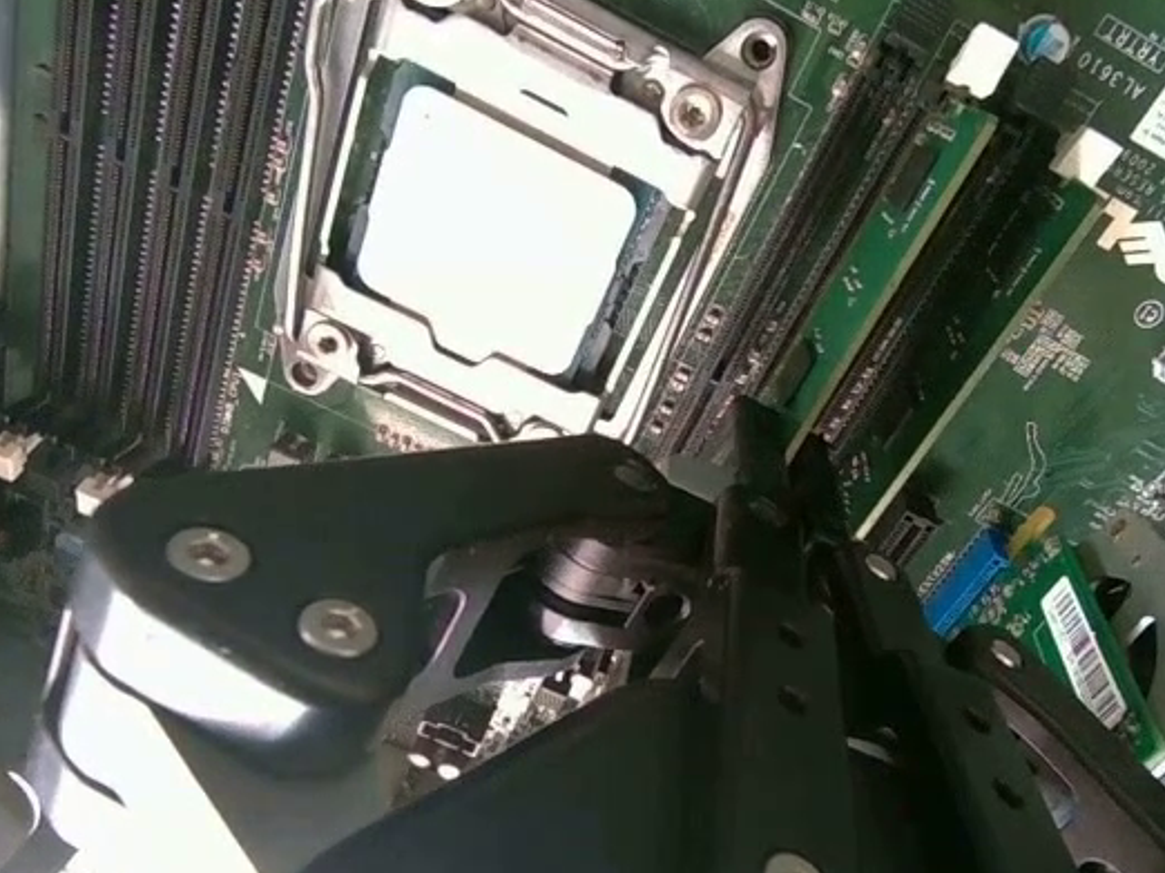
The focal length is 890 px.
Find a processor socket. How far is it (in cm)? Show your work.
Pixel: (514, 206)
Endpoints: (310, 173), (726, 244)
Size in the image = √((726 − 310)² + (244 − 173)²) = 422 px
True size ≈ 7.6 cm
Depth = focal length × true size / size in the image = 890 × 7.6 / 422 = 16.0 cm
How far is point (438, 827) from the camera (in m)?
0.066
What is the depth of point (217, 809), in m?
0.068
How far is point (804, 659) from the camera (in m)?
0.092
